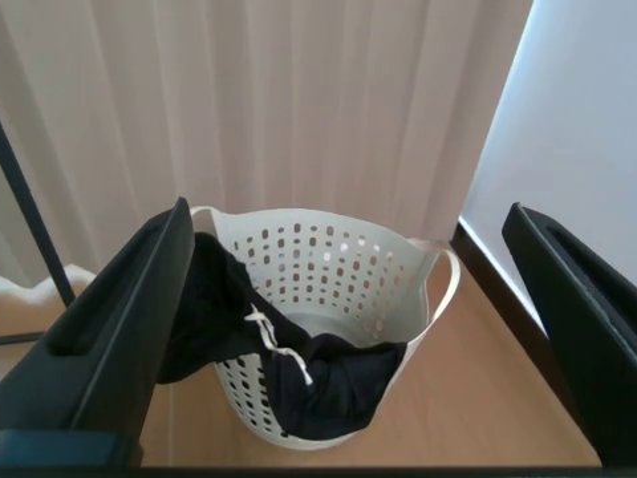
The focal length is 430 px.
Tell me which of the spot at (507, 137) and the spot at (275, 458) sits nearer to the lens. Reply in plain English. The nearer one is the spot at (275, 458).
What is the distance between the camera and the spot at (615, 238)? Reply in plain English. 80.7 cm.
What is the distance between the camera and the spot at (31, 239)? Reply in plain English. 102.2 cm, roughly.
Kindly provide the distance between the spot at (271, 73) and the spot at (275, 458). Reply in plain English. About 75.9 cm, straight-line.
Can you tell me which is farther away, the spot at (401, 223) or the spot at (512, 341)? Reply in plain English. The spot at (401, 223), it's more distant.
